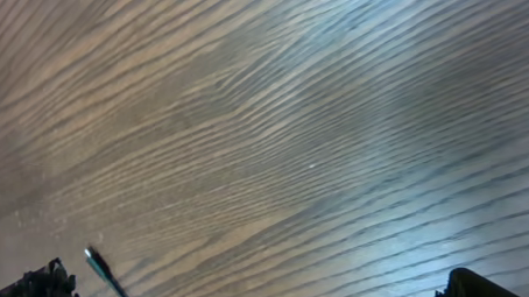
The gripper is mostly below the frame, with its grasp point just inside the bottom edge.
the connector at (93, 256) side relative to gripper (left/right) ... left
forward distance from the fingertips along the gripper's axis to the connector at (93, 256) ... 181 mm
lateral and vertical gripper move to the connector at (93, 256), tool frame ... left 146 mm, then down 148 mm
